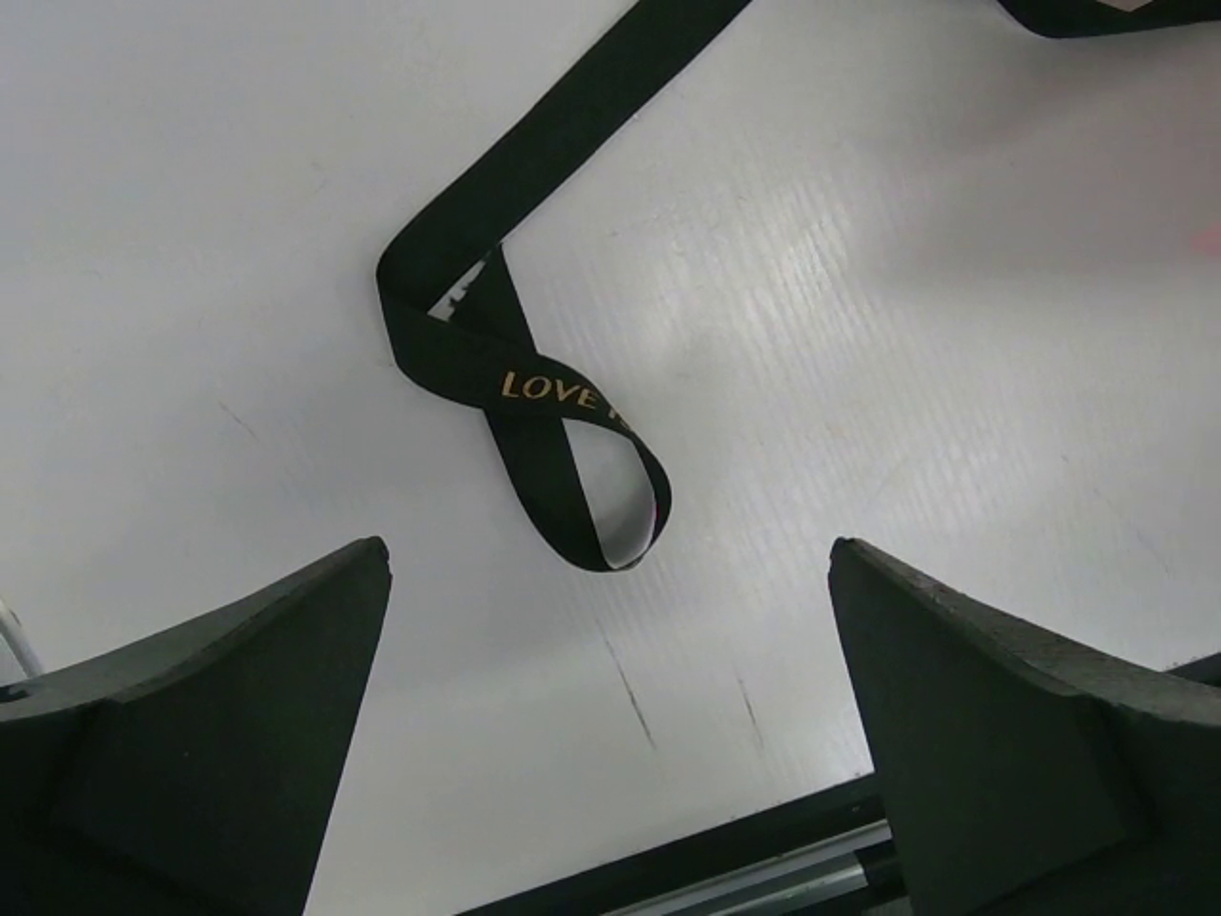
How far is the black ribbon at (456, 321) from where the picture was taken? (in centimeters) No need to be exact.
26 cm

